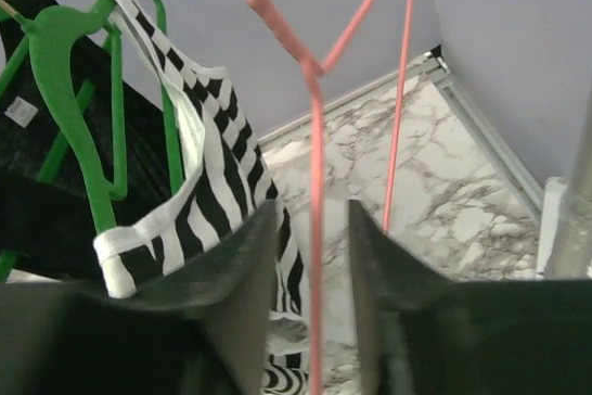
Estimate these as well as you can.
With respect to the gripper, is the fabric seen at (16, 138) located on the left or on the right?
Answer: Left.
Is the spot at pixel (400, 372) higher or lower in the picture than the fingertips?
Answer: Lower.
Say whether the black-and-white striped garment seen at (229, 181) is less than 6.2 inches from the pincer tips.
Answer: No.
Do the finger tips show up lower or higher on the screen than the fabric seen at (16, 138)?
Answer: Lower.
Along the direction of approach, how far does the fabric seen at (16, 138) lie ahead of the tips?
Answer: Around 6.0 inches.
